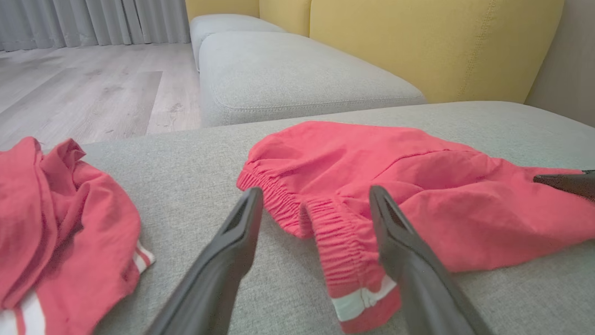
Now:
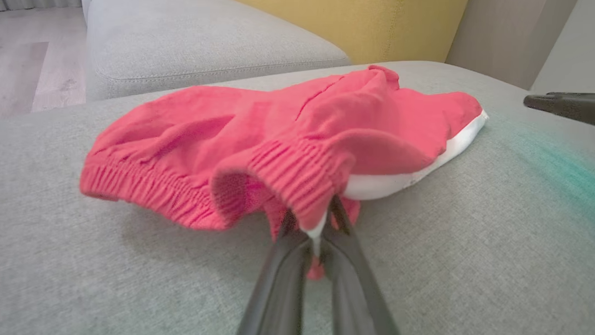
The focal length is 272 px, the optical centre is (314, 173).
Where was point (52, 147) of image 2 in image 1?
[209, 157]
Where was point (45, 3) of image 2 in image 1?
[160, 39]
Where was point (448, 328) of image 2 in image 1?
[514, 326]
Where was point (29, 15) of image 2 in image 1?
[148, 49]
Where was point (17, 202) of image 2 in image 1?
[196, 192]
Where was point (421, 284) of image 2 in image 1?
[492, 290]
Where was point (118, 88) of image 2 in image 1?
[231, 115]
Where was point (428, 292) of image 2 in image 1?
[497, 297]
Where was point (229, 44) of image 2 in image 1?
[318, 82]
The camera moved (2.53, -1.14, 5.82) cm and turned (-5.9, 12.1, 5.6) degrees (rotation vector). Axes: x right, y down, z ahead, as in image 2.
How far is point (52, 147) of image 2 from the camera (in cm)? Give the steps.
Same point in image 1: (209, 157)
Lens distortion: too large to triangulate
Depth by eye ≈ 19.5 cm
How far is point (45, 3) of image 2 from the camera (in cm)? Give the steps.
Same point in image 1: (160, 39)
Lens distortion: too large to triangulate
Depth by eye ≈ 230.3 cm
